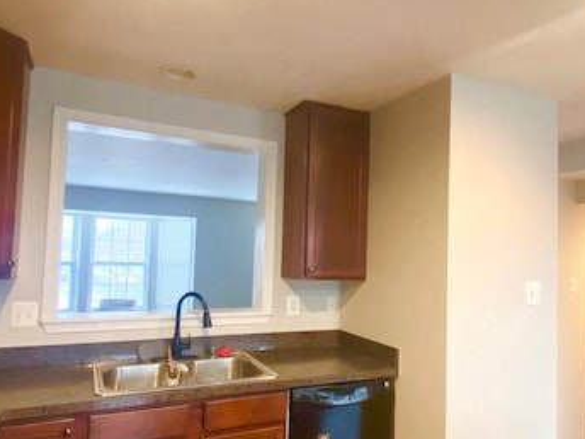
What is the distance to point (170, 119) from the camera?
2497 millimetres

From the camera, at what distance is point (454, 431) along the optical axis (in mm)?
2007

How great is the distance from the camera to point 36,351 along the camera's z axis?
210 cm

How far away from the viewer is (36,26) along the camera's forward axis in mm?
1811

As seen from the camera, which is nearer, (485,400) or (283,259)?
(485,400)

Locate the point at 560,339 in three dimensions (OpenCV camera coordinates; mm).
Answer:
(2102, 947, 3455)

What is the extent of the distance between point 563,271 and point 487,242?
1.81 metres

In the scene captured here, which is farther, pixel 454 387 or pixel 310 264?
pixel 310 264

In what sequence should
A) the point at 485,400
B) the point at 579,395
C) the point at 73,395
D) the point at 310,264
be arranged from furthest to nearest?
the point at 579,395, the point at 310,264, the point at 485,400, the point at 73,395

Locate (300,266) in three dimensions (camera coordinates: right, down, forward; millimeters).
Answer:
(43, 266, 2476)

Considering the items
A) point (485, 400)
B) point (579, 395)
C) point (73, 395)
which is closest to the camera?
point (73, 395)

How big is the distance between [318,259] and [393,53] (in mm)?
1122

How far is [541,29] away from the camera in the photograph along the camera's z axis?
1.70 metres

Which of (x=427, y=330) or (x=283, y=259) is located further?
(x=283, y=259)

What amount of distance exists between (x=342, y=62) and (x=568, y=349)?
299 cm

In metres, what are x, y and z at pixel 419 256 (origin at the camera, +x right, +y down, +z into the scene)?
(0.63, 0.19, 2.22)

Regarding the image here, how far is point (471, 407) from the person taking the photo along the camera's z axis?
205cm

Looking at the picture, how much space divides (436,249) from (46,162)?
76.5 inches

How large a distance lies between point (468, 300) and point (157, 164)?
3.76m

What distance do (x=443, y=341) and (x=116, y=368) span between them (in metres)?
1.56

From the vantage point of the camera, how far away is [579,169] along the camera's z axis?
3161mm

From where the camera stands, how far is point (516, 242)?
221 centimetres

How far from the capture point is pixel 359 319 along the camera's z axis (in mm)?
2659
